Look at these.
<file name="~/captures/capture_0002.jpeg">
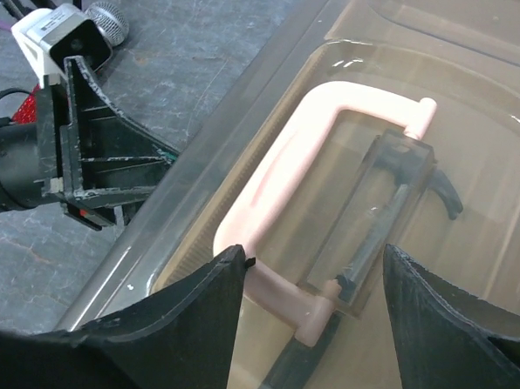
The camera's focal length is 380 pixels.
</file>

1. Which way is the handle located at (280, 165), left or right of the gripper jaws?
Horizontally, the handle located at (280, 165) is offset from the gripper to the left.
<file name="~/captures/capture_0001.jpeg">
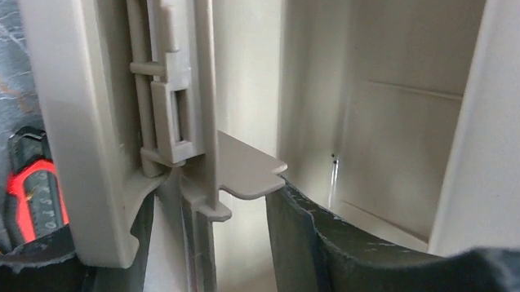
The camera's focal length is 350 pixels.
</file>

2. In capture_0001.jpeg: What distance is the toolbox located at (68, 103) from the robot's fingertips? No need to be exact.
Straight-line range from the fingertips to the toolbox located at (68, 103): 99 millimeters.
